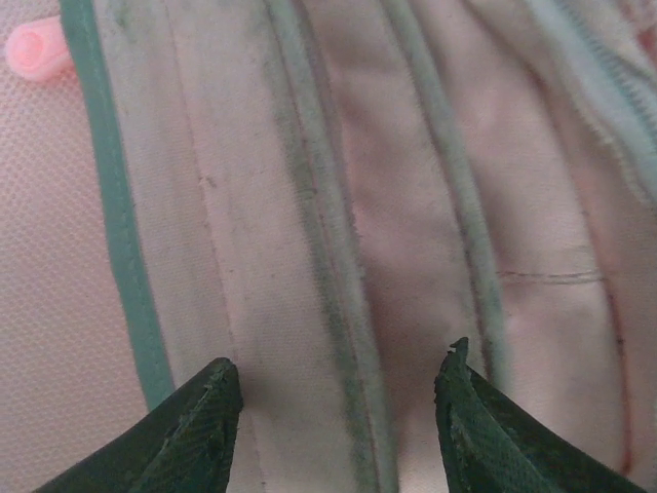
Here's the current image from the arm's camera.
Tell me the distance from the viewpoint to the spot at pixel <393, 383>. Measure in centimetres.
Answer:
around 10.4 centimetres
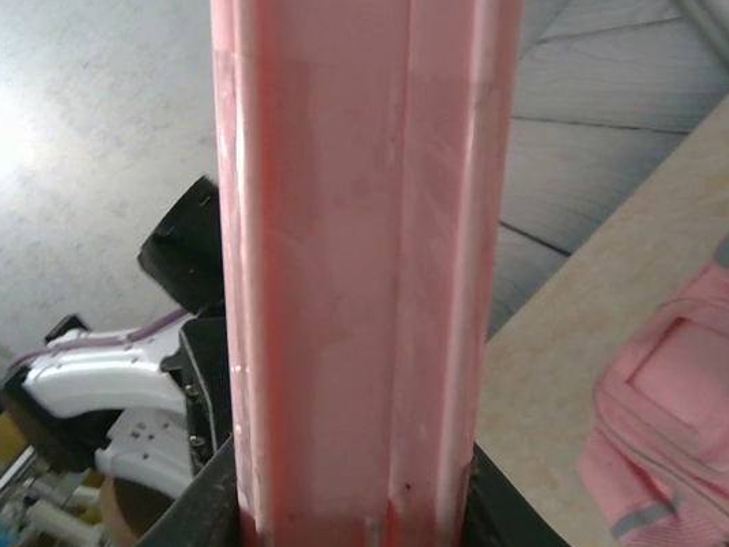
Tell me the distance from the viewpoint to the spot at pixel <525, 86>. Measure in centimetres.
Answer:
around 75.8 centimetres
